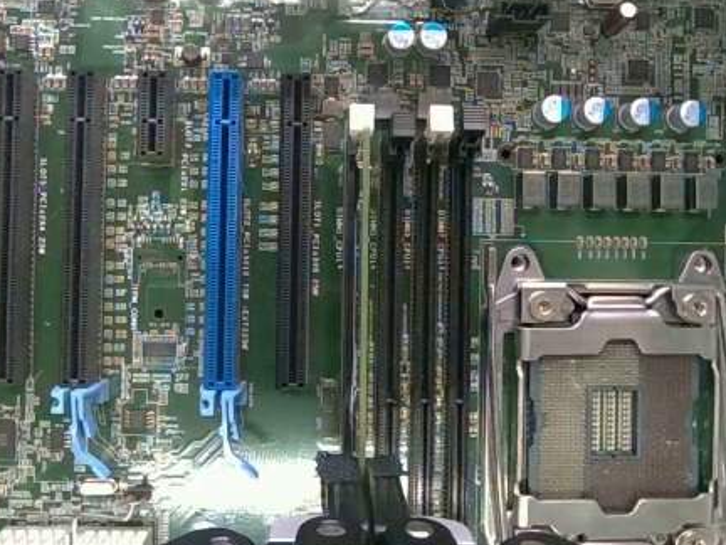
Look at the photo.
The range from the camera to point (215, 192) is 18.7 centimeters.
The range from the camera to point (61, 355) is 18.9 centimeters.
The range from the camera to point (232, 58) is 19.4 centimeters.
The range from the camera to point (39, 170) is 19.0 centimeters.
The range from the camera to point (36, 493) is 19.4 centimeters.
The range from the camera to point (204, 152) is 19.4 centimeters.
